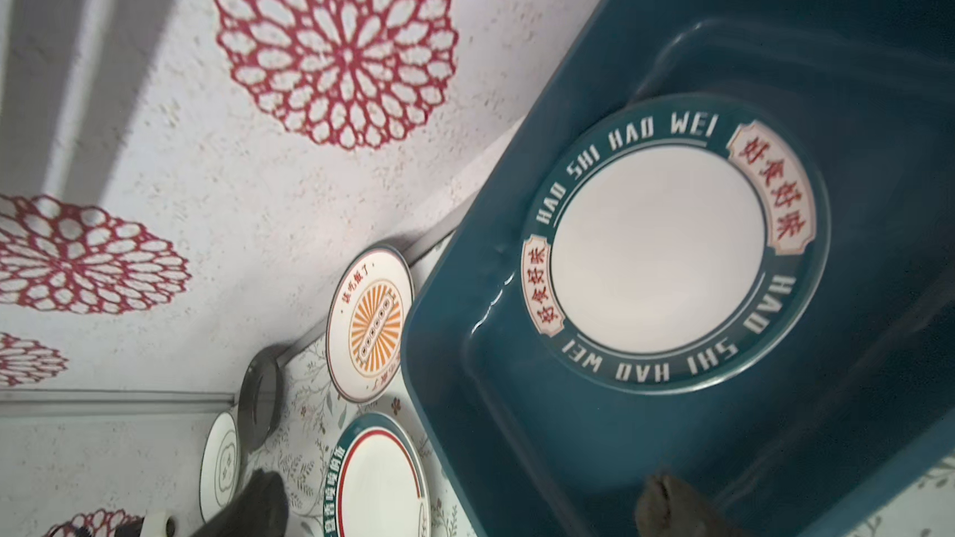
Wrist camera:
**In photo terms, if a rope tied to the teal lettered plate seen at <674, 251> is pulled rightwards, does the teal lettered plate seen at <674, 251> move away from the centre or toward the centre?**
away from the centre

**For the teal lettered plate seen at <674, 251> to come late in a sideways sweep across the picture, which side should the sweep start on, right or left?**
left

